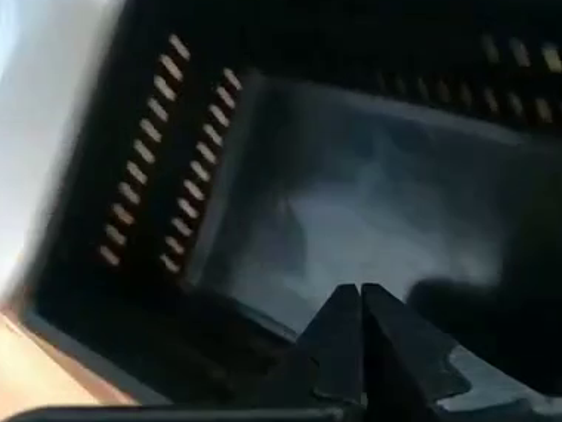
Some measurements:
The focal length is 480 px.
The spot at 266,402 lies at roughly 5.7 cm from the camera.
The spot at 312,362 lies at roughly 6.6 cm from the camera.
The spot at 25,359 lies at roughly 23.5 cm from the camera.
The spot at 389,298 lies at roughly 9.2 cm from the camera.
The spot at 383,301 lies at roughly 9.0 cm from the camera.
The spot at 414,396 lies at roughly 6.3 cm from the camera.
